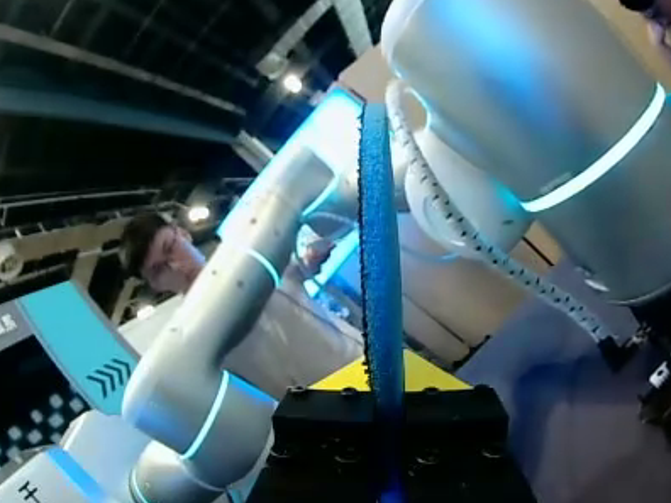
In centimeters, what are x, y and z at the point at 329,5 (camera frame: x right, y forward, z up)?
(-25.7, 507.3, 416.1)

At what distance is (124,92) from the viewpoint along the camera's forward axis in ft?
14.370

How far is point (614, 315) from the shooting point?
500 millimetres

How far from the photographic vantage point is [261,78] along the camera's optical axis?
603.0cm

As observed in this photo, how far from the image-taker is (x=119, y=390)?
2.069 m

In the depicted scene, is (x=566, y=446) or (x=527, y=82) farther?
(x=566, y=446)

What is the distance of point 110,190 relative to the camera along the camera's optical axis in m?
5.295

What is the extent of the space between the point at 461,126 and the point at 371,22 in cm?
701.7

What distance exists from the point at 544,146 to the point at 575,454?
51.6 cm

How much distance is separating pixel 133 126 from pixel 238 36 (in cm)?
215.8

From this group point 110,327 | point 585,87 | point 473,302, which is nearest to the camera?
point 585,87

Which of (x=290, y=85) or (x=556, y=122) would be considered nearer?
(x=556, y=122)

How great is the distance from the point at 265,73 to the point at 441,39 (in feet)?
22.189

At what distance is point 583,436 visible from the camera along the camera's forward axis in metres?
0.393

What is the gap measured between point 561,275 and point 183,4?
522.1 centimetres

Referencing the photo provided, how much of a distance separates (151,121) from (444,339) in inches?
201.97

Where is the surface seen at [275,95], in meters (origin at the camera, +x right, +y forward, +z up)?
(-1.254, 6.444, 2.990)

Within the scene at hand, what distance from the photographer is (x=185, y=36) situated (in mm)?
4214

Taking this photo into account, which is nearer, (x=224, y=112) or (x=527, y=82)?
(x=527, y=82)

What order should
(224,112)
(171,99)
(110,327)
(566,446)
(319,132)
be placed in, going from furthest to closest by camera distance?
(224,112), (171,99), (110,327), (319,132), (566,446)

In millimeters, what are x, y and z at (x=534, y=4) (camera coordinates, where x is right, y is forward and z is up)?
(73, 97, 95)

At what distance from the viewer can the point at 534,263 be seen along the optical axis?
1857 mm

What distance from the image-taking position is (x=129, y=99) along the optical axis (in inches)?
178.23
